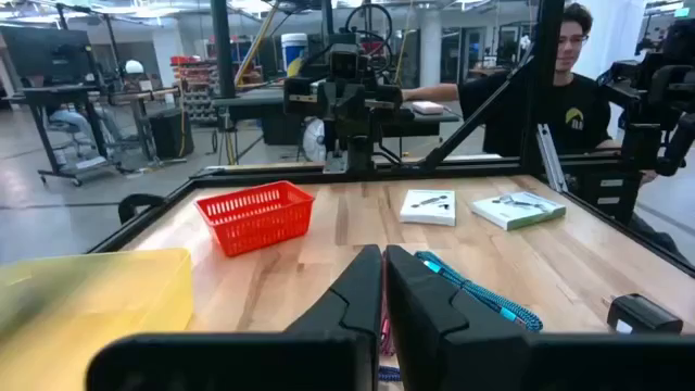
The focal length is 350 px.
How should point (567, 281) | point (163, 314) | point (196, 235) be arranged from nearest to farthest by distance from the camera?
point (163, 314), point (567, 281), point (196, 235)

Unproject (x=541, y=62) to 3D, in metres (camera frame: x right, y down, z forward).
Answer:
(0.374, -0.257, 0.686)

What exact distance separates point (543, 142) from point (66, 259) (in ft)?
2.685

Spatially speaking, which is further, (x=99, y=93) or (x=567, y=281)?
(x=99, y=93)

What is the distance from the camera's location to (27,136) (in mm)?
3815

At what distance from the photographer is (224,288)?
0.439 m

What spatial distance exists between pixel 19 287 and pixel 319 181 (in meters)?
0.530

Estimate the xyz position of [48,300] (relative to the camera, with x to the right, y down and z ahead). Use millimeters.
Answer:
(-329, 117, 378)

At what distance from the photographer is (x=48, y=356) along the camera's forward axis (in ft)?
1.112

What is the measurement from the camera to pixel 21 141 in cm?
380.8

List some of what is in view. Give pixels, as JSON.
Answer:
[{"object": "person", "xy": [581, 105]}]

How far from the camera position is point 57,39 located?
3135 mm

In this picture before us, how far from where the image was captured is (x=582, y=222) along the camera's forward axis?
549 millimetres

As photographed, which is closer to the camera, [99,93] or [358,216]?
[358,216]

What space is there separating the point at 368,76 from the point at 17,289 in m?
0.536

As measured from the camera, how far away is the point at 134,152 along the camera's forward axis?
3.733m

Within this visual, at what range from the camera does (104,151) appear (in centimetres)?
346.4

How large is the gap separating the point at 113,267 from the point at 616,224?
686 millimetres
